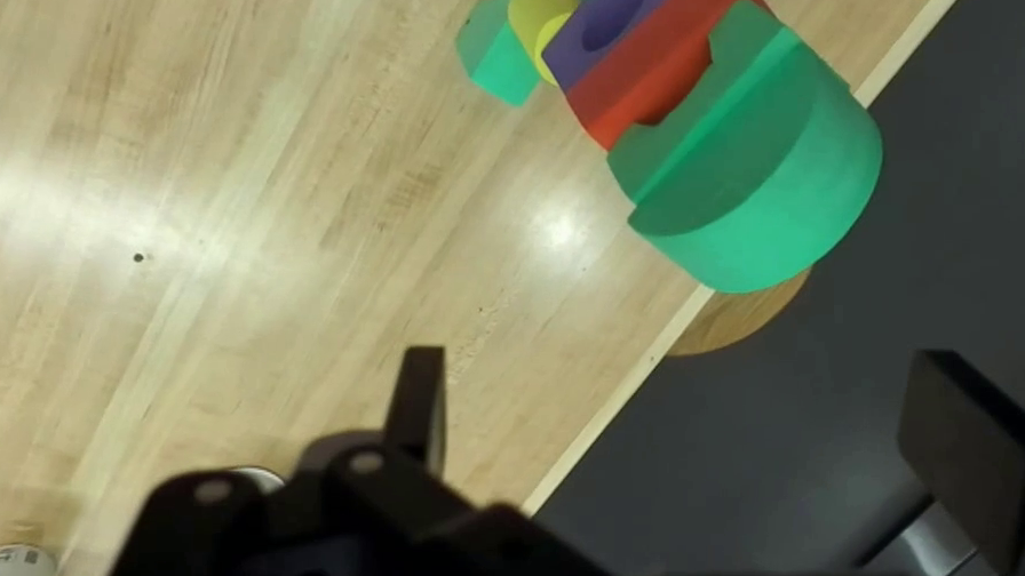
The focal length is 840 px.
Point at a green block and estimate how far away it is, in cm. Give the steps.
Location: (748, 180)
Opposite edges: (672, 258), (831, 70)
Size in pixels = √((831 − 672)² + (258 − 70)²) = 246 px
Real size ≈ 7.7 cm
Distance from the camera = focal length × real size / size in pixels = 840 × 7.7 / 246 = 26.3 cm
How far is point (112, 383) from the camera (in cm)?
65.5
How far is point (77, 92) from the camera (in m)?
0.533
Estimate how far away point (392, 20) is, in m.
0.548
